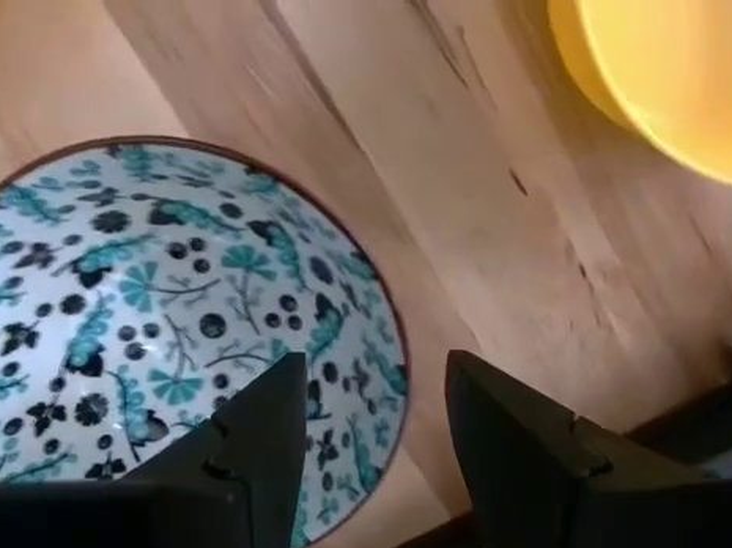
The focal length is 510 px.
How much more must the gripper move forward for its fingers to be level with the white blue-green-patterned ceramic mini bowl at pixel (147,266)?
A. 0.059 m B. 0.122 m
A
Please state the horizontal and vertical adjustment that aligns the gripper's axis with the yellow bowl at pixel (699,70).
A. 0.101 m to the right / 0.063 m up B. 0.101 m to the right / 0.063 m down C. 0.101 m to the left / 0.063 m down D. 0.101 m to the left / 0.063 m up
A
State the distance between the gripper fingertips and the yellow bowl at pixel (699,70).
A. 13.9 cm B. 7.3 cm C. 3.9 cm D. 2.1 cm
A
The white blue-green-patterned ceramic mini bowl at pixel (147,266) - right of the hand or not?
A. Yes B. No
B
